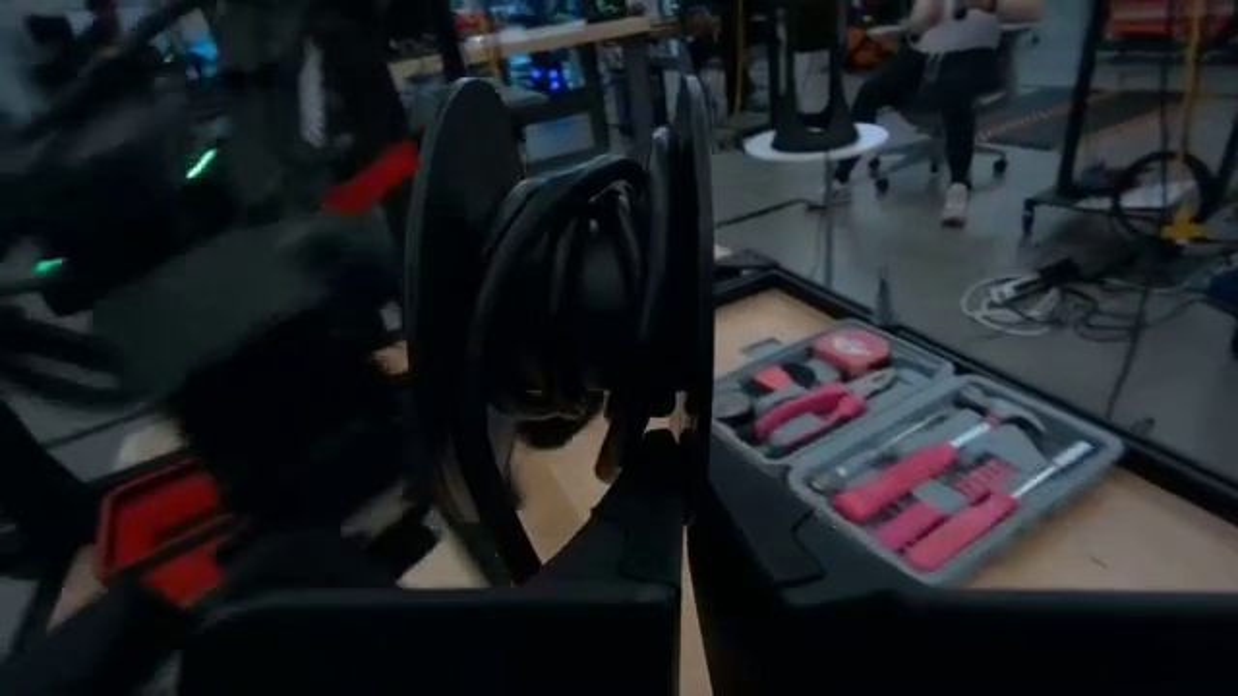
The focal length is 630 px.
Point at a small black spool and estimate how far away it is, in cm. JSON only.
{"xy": [556, 290], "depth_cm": 10.4}
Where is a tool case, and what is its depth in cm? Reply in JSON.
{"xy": [960, 495], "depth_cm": 41.4}
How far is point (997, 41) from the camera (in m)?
2.883
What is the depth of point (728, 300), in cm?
73.7
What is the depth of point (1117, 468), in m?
0.438
